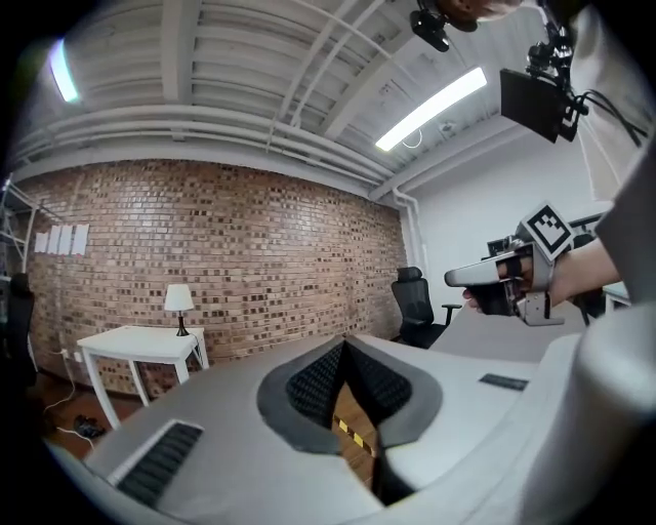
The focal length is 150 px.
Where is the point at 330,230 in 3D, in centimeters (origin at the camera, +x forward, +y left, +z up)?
(186.2, 6.1, 35.9)

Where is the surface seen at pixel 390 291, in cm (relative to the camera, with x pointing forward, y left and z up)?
(229.4, -83.9, -49.8)

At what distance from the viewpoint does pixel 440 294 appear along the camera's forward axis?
2105 millimetres

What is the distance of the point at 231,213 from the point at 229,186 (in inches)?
11.99

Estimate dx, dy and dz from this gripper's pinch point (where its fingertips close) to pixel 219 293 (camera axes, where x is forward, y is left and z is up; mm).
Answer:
(1017, 996, -239)

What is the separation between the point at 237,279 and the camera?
1227 mm

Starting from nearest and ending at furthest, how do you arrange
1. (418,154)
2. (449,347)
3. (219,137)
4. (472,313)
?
(449,347) < (472,313) < (219,137) < (418,154)

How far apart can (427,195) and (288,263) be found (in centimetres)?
239.1

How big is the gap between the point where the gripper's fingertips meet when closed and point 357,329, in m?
1.942

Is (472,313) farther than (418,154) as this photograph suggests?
No

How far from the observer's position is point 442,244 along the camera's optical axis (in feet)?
6.872

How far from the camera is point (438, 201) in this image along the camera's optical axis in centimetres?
211.0

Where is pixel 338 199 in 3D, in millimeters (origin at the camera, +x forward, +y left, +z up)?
(2007, -42, 812)

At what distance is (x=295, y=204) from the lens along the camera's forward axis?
5.416 ft

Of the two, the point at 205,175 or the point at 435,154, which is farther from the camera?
the point at 435,154

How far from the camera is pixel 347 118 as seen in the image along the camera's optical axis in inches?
46.71

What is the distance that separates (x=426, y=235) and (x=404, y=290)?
123.7 centimetres

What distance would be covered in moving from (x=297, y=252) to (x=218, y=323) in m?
0.996

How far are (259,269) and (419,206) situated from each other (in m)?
2.563

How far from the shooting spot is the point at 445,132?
1.502 meters

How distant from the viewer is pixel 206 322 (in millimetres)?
1021

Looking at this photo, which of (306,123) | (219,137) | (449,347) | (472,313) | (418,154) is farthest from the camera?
(418,154)

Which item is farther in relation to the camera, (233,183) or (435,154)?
(435,154)

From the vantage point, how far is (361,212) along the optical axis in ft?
7.259

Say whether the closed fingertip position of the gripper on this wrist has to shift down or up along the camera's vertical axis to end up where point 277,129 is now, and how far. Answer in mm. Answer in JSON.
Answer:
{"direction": "up", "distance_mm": 1267}

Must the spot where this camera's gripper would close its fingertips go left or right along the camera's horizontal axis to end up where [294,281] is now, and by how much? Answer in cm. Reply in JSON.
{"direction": "left", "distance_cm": 42.0}

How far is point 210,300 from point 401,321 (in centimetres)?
257.9
